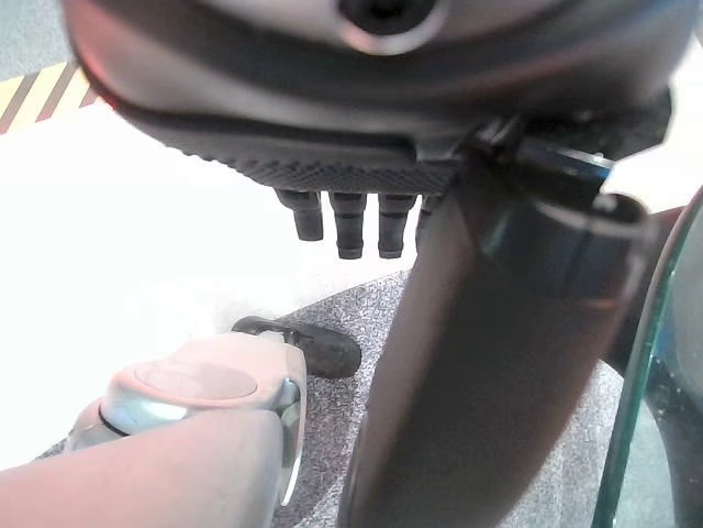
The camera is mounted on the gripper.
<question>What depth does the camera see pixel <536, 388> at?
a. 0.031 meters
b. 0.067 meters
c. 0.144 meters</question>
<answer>b. 0.067 meters</answer>
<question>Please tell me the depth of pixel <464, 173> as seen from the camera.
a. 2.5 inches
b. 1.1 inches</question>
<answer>a. 2.5 inches</answer>
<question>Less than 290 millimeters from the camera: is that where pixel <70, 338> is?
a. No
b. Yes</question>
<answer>a. No</answer>
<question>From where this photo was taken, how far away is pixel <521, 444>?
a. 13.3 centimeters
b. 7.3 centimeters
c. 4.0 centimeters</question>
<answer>b. 7.3 centimeters</answer>
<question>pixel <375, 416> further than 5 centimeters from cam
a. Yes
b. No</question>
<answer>a. Yes</answer>
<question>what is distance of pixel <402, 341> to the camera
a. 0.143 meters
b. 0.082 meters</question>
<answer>b. 0.082 meters</answer>
